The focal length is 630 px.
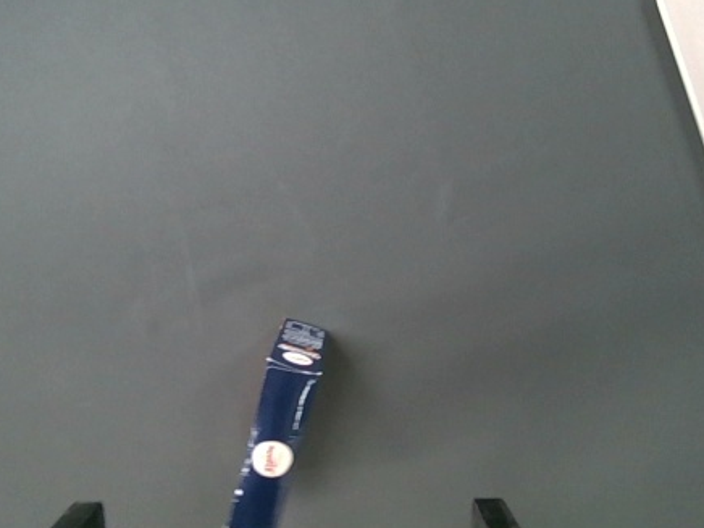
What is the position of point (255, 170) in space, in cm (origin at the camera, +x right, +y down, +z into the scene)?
(-8.2, -7.9, 53.5)

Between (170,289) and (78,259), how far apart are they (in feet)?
0.284

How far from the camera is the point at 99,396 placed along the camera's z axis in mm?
574

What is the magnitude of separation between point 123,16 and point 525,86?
0.332m

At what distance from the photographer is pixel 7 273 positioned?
1.823 feet

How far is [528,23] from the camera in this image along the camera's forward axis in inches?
20.09

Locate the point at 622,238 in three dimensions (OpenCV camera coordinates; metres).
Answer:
(0.232, -0.021, 0.546)

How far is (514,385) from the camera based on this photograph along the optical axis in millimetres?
574

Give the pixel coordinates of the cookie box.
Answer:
(281, 449)

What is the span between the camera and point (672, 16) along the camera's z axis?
524mm

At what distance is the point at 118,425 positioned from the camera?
1.898 ft

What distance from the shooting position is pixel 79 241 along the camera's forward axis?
1.802 feet

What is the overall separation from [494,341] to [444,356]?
46 millimetres

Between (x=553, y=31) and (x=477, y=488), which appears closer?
(x=553, y=31)

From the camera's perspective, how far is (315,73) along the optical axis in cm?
51.9

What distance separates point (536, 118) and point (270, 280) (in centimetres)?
26.2
